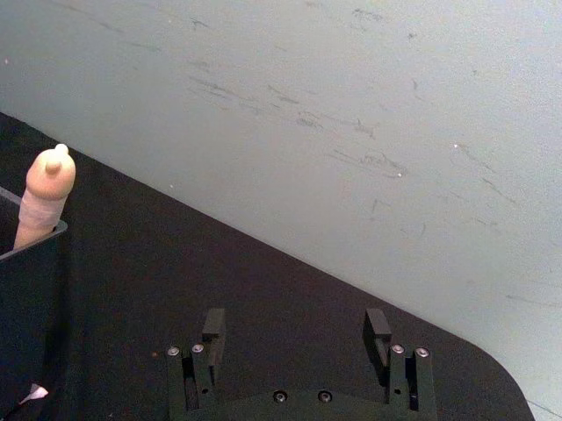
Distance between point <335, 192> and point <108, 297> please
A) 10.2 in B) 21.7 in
A

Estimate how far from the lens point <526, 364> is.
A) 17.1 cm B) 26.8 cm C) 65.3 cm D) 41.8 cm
D

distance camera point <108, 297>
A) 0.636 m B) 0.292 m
B

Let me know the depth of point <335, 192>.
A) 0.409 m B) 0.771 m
A

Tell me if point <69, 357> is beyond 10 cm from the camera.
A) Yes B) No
A

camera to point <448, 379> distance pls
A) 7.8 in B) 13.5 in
B

